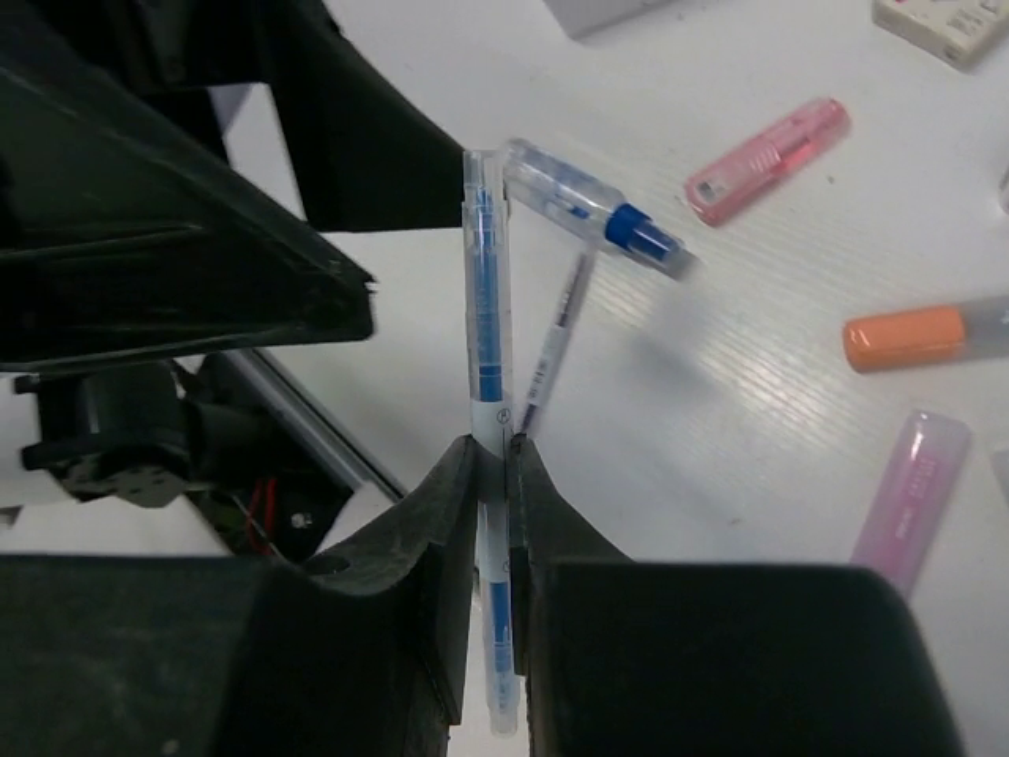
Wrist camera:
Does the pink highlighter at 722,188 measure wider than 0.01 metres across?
yep

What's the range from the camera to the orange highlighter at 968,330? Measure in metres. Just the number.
0.259

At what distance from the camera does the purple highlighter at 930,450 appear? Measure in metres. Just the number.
0.262

